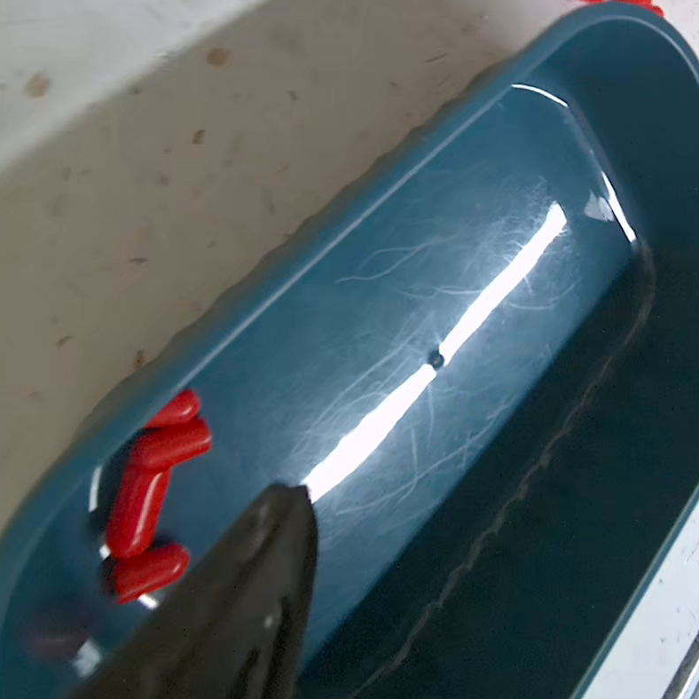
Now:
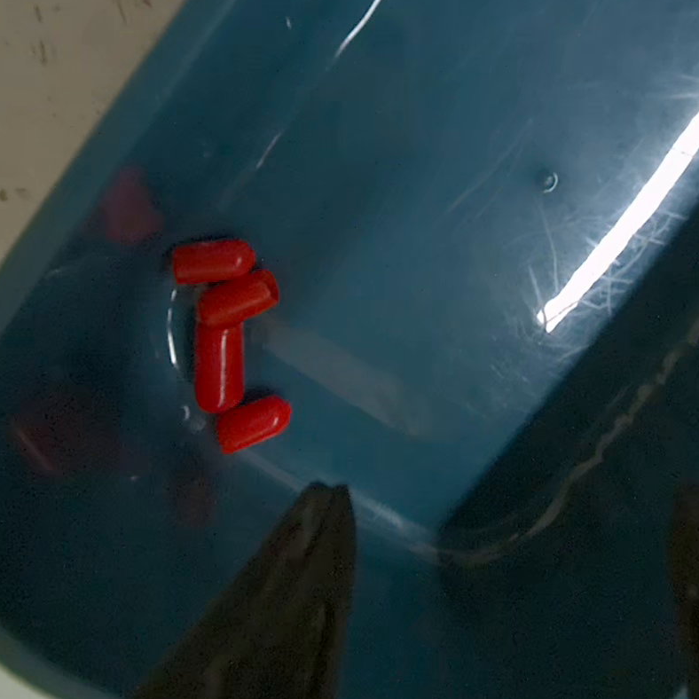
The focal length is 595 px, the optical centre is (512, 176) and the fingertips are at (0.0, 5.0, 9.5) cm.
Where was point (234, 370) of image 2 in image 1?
[153, 513]
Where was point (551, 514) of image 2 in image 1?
[398, 658]
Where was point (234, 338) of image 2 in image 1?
[162, 480]
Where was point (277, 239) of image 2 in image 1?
[219, 391]
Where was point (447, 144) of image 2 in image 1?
[371, 325]
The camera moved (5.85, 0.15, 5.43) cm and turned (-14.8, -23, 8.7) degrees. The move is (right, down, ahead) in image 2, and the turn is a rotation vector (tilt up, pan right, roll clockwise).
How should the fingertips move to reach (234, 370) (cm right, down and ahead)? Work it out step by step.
Match in image 1: (153, 513)
Lens distortion: small
Without the rotation = (153, 513) rotated by (14.8, 23, -8.7) degrees = (478, 328)
Disparity in x = 478 − 234 = 244 px
Pixels from centre = 478 − 512 = -34 px
Depth = (focal length × move right − pixels from centre × move ahead) ÷ disparity = (595 × 5.85 − (-34) × 5.43) ÷ 244 = (3480.75 − (-184.62)) ÷ 244 = 3665.37 ÷ 244 = 15.0 cm
Right of the camera ≈ -7.0 cm
Down from the camera ≈ 4.6 cm
Offset = (right, down, depth) − fingertips = (-7.0, 4.6, 15.0) − (0.0, 5.0, 9.5) = (-7.0, -0.4, 5.5) cm
Between the fingers? no
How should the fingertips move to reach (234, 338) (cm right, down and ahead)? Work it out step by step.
Match in image 1: (162, 480)
Lens distortion: small
Without the rotation = (162, 480) rotated by (14.8, 23, -8.7) degrees = (479, 304)
Disparity in x = 479 − 234 = 245 px
Pixels from centre = 479 − 512 = -33 px
Depth = (focal length × move right − pixels from centre × move ahead) ÷ disparity = (595 × 5.85 − (-33) × 5.43) ÷ 245 = (3480.75 − (-179.19)) ÷ 245 = 3659.94 ÷ 245 = 14.9 cm
Right of the camera ≈ -7.0 cm
Down from the camera ≈ 3.8 cm
Offset = (right, down, depth) − fingertips = (-7.0, 3.8, 14.9) − (0.0, 5.0, 9.5) = (-7.0, -1.2, 5.4) cm
Between the fingers? no
